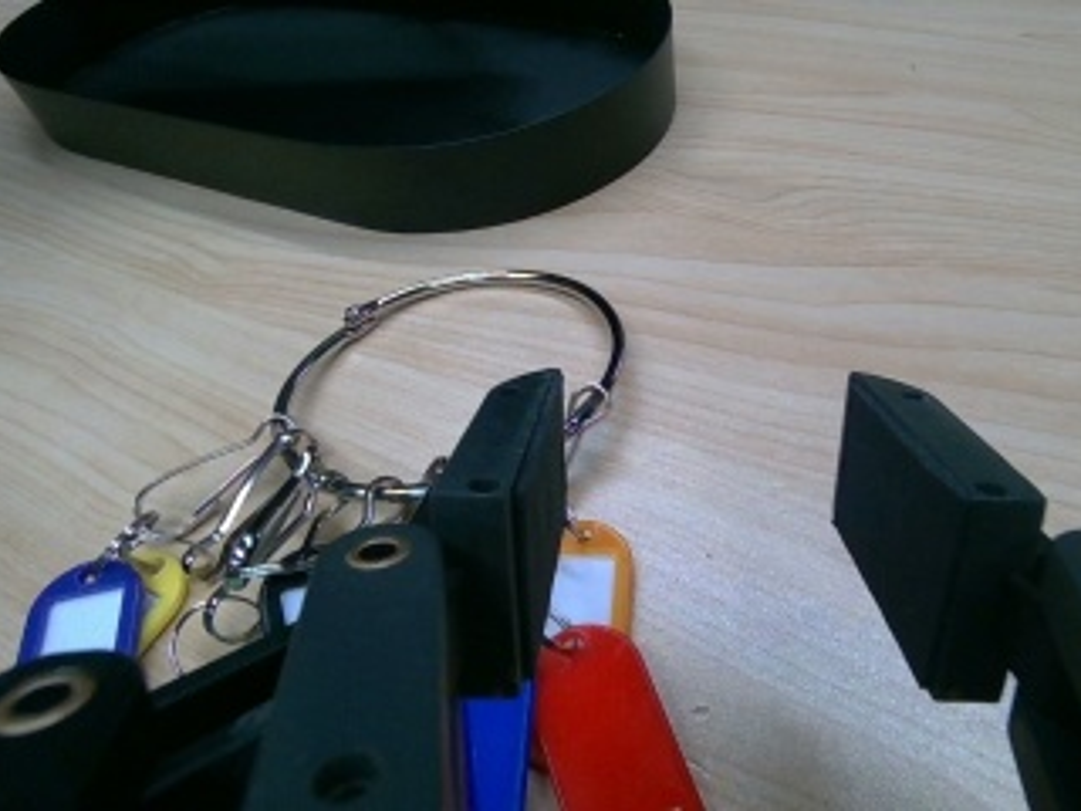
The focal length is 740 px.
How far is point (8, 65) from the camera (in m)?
0.295
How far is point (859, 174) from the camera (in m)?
0.237
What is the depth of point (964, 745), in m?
0.125
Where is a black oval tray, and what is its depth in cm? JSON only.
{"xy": [393, 116], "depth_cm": 28.4}
